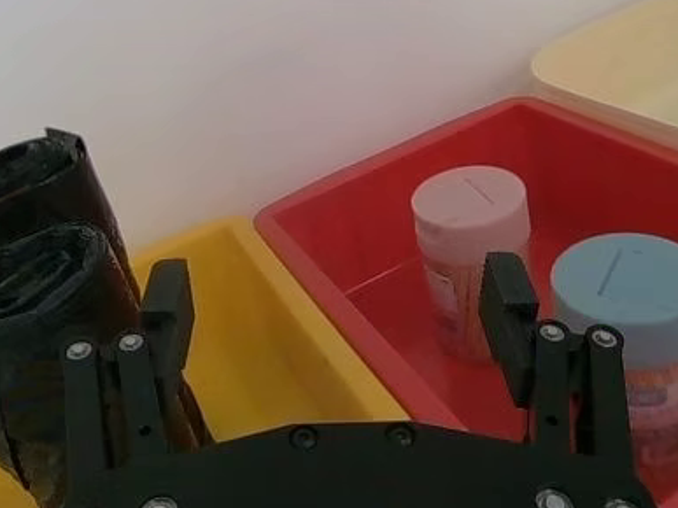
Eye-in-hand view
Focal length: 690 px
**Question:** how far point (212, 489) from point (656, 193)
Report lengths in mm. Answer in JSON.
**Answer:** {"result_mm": 276}

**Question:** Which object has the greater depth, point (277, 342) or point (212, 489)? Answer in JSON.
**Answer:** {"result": "point (277, 342)"}

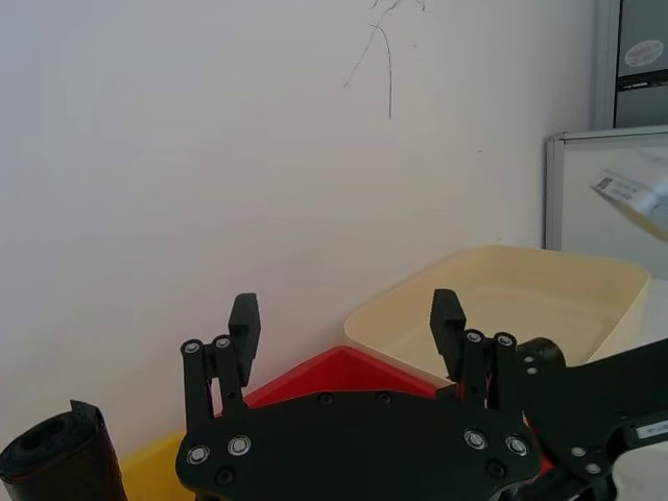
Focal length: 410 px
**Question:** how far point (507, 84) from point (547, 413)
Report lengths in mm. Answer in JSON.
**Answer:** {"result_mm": 597}

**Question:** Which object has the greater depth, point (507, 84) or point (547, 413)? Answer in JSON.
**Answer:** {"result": "point (507, 84)"}

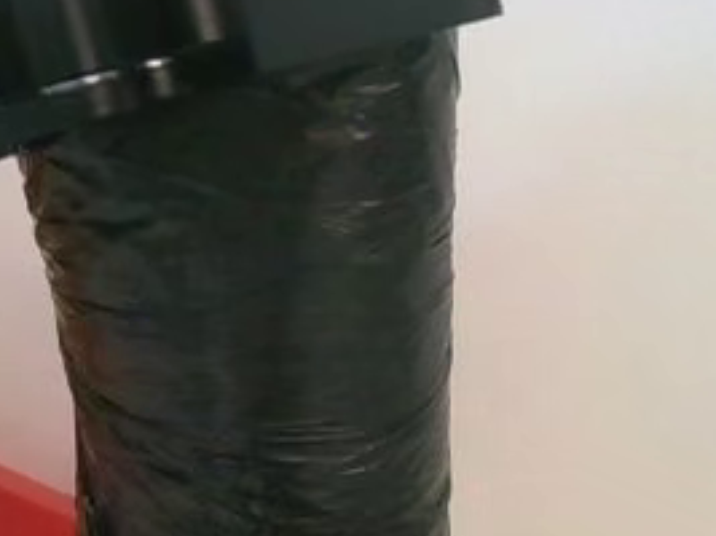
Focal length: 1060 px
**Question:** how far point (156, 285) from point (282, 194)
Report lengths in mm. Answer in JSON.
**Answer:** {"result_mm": 16}

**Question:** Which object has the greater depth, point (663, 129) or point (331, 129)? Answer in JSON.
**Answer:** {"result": "point (663, 129)"}

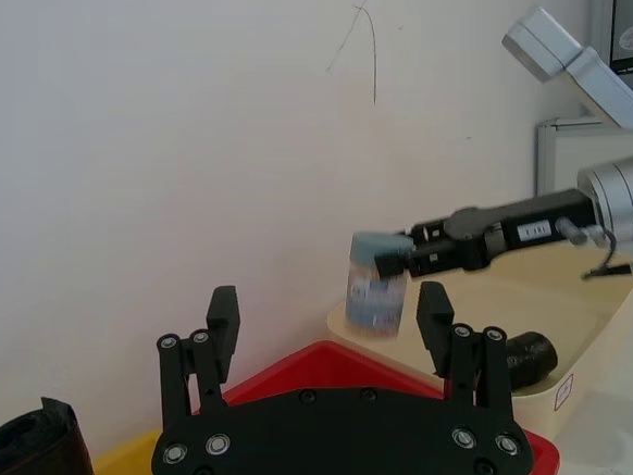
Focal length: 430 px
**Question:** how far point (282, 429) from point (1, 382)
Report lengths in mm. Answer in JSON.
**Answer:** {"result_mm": 286}

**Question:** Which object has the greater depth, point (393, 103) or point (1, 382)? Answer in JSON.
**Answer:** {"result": "point (393, 103)"}

